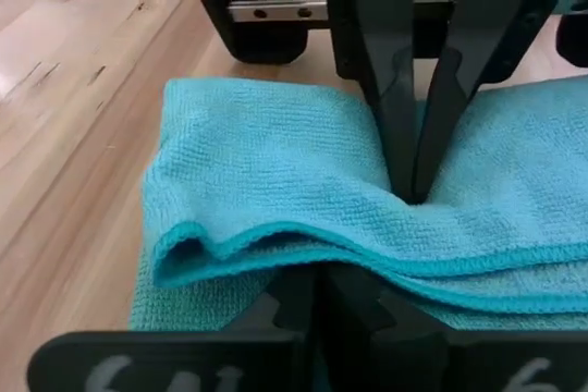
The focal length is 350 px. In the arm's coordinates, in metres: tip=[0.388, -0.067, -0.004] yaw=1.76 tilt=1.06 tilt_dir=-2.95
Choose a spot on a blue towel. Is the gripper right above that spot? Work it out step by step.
Blue towel: at (267, 196)
Going straight down, the gripper lands at: (311, 260)
Error right in the picture: about -0.013 m
Error up in the picture: about 0.011 m
Picture right, in the arm's axes = (cos(yaw), sin(yaw)) = (cos(1.76), sin(1.76)) = (-0.188, 0.982)
Picture up, in the arm's axes = (-sin(yaw), cos(yaw)) = (-0.982, -0.188)
Move = error right * picture right + error up * picture up = -0.013 * (-0.188, 0.982) + 0.011 * (-0.982, -0.188) = (-0.008, -0.015) m
New position = tip + move = (0.388, -0.067) + (-0.008, -0.015) = (0.380, -0.082) m
Distance to move = sqrt((-0.008)^2 + (-0.015)^2) = 0.017 m
Lined up (within 0.02 m)? 0.017 < 0.02, so yes
